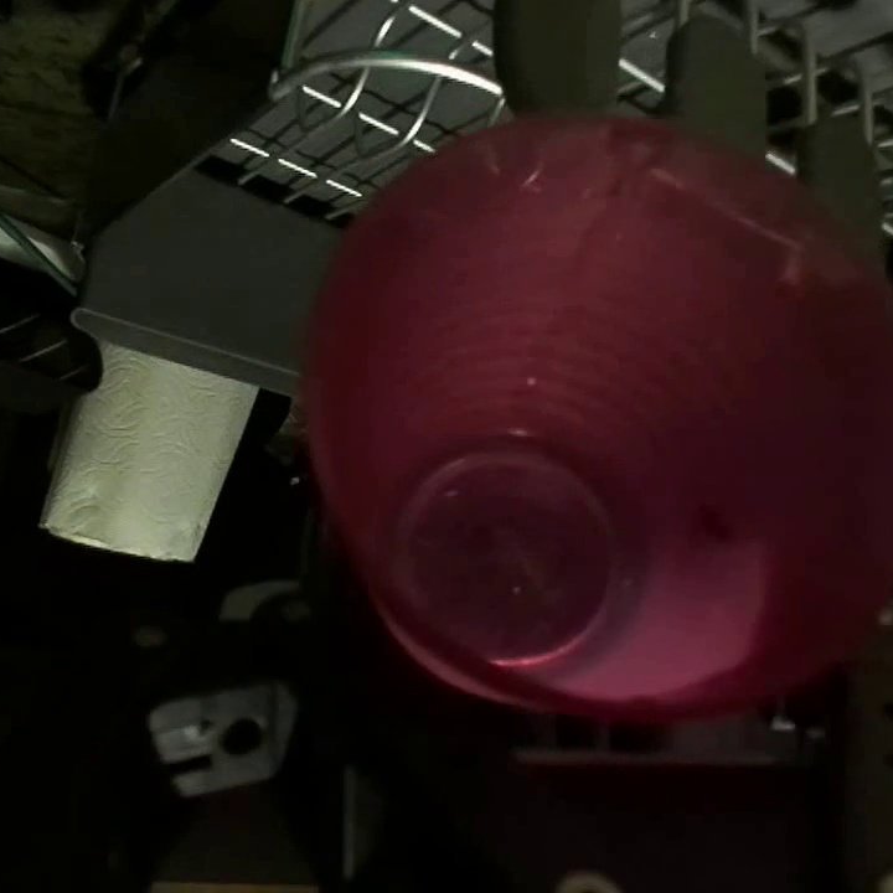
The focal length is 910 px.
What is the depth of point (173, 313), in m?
0.528
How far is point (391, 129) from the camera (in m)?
0.459
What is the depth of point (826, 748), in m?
0.090
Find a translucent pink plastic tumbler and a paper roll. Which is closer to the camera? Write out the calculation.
Translucent pink plastic tumbler: at (621, 411), depth ≈ 9.8 cm
Paper roll: at (153, 435), depth ≈ 70.4 cm
Compare the depths: 9.8 < 70.4
Closer: translucent pink plastic tumbler
